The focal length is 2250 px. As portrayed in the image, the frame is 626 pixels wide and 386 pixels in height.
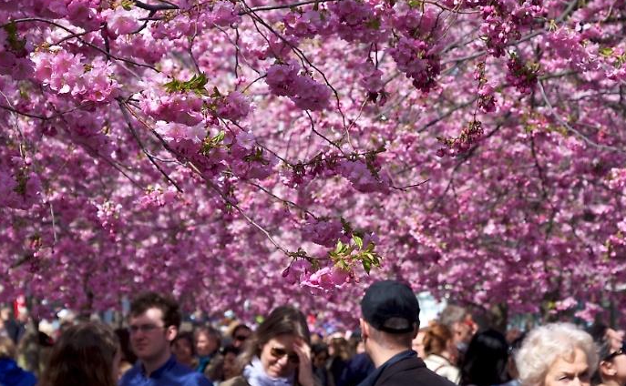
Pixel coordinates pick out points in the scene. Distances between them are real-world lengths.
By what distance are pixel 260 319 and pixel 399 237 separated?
966 inches

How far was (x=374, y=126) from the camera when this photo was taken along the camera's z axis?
1008 inches

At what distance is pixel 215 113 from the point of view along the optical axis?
30.1ft

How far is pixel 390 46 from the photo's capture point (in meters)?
12.3

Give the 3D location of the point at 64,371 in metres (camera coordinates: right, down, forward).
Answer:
(-0.99, 0.71, 8.98)

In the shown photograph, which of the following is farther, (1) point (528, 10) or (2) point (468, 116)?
(2) point (468, 116)

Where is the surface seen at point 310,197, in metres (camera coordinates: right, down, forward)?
(-0.03, 0.05, 28.77)

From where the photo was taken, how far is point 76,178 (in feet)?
77.0

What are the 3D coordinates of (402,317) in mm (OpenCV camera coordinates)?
(380, 530, 9598)

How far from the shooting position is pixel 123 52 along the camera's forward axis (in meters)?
11.4

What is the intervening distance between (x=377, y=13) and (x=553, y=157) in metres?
17.9

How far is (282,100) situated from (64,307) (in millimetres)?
10674

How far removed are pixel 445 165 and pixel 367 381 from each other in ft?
57.1

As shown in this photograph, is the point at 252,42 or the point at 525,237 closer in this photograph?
the point at 252,42

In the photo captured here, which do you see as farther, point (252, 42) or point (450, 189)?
point (450, 189)

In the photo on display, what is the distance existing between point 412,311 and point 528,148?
20.5 metres

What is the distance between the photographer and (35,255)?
63.0 feet

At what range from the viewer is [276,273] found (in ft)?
139

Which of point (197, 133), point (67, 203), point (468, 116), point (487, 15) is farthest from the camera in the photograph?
point (468, 116)

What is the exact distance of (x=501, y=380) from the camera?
51.7 ft

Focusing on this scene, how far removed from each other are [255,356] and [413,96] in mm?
14494

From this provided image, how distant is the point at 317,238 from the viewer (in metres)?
10.3

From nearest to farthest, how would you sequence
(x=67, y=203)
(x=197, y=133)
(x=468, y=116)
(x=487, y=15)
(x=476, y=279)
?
(x=197, y=133), (x=487, y=15), (x=67, y=203), (x=468, y=116), (x=476, y=279)
